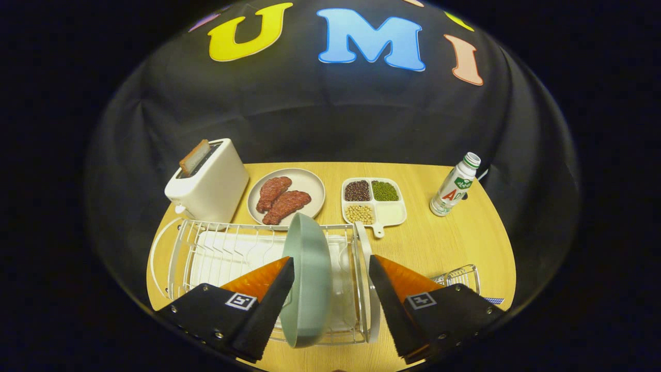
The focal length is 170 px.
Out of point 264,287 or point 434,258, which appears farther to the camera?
point 434,258

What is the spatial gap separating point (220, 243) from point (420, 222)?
480 millimetres

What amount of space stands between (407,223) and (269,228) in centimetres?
30.5

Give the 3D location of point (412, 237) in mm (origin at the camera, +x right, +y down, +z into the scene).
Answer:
(175, 118, 345)

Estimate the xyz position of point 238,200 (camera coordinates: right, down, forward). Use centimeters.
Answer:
(-25.7, 2.4, 39.7)

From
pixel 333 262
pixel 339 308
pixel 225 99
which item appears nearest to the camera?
pixel 339 308

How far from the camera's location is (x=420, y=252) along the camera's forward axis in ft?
1.036

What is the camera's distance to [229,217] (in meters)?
0.348

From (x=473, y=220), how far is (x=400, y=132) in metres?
0.422

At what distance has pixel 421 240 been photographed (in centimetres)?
33.9

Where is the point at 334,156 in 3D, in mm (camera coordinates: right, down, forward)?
(-4, -156, 616)

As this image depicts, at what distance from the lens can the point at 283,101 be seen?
437 millimetres

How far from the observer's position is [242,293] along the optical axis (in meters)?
0.073

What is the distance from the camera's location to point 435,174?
510 mm

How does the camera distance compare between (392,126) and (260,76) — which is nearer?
(260,76)

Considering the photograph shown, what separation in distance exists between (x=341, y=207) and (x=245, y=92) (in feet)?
1.654

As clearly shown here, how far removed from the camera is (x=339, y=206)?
406 mm

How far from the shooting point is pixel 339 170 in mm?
511

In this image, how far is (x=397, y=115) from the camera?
49.4 centimetres

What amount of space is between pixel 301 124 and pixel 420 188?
440mm

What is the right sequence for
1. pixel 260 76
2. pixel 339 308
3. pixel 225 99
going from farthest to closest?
pixel 225 99
pixel 260 76
pixel 339 308

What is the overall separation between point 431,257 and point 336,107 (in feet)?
1.777
